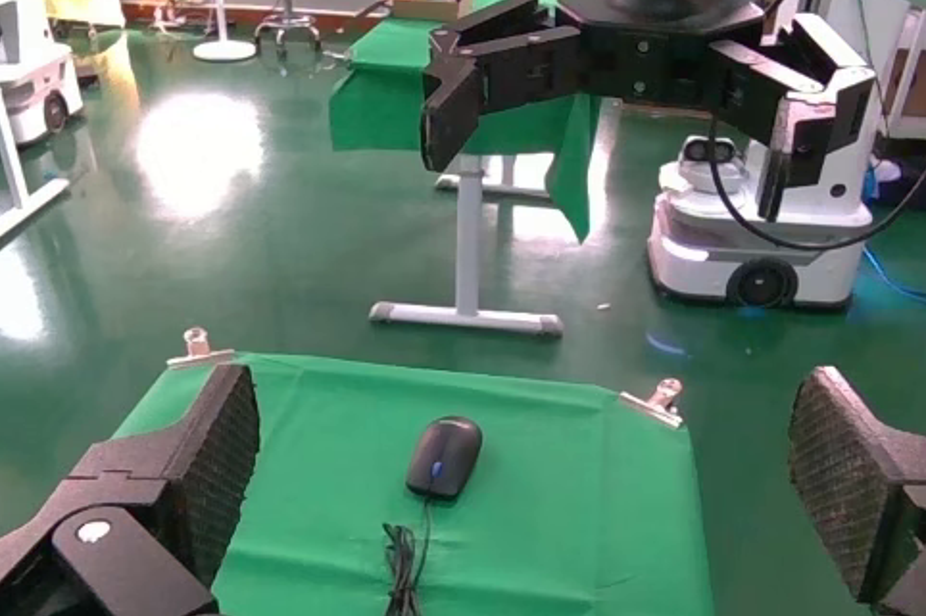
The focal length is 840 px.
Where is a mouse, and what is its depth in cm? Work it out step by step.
Position in the image: (444, 457)
Opposite edges: (415, 447), (473, 468)
Size in the image = sqrt((473 - 415)^2 + (468 - 447)^2) = 62 px
Actual size: about 5.9 cm
Distance = focal length * actual size / size in the image = 840 * 5.9 / 62 = 79.9 cm
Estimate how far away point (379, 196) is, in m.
3.194
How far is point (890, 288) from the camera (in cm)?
260.0
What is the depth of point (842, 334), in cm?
238.8
